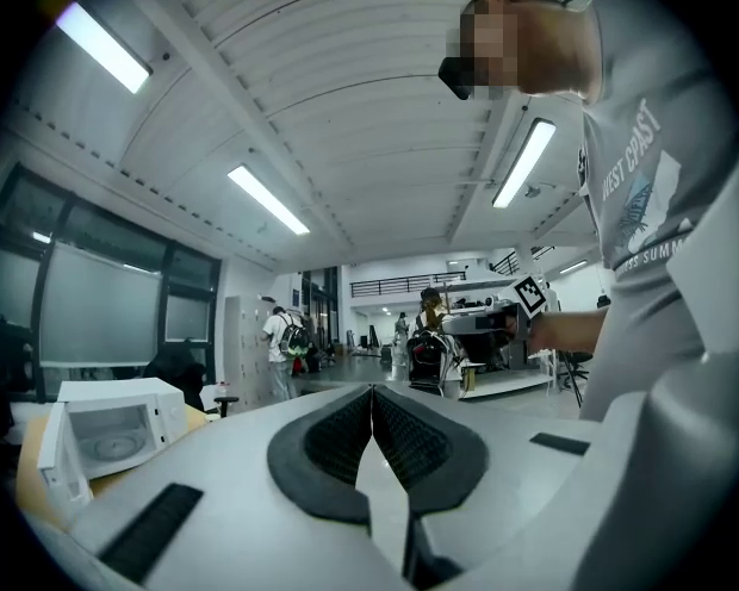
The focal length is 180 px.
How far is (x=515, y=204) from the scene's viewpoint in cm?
212.6

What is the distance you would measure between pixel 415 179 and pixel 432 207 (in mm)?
656

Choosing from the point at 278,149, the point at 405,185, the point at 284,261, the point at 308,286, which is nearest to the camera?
the point at 278,149

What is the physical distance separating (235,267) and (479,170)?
397.1 centimetres

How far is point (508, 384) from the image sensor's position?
2.250m

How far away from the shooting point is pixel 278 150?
1241 millimetres

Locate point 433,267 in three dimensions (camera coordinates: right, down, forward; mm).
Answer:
(1742, -772, 4747)

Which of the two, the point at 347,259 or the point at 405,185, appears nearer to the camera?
the point at 405,185

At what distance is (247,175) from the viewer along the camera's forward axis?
1.216m

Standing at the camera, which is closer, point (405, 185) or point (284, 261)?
point (405, 185)

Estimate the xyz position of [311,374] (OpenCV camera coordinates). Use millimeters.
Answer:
(-1309, 1789, 3773)

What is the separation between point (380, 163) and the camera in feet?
5.487

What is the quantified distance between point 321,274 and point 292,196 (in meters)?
3.345

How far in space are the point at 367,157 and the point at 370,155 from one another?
0.038m

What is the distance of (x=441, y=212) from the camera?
2.525 m

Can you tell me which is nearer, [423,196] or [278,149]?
[278,149]

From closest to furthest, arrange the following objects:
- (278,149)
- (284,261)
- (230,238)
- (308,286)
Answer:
(278,149) < (230,238) < (284,261) < (308,286)

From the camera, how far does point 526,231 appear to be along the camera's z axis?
2870mm

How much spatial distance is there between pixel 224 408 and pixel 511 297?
2.129m

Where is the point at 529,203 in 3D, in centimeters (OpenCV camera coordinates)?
(244.4, -143.3, 203.9)

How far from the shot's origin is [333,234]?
266.1 cm

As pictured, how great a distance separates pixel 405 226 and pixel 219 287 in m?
3.425

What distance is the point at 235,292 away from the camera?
282.0 cm
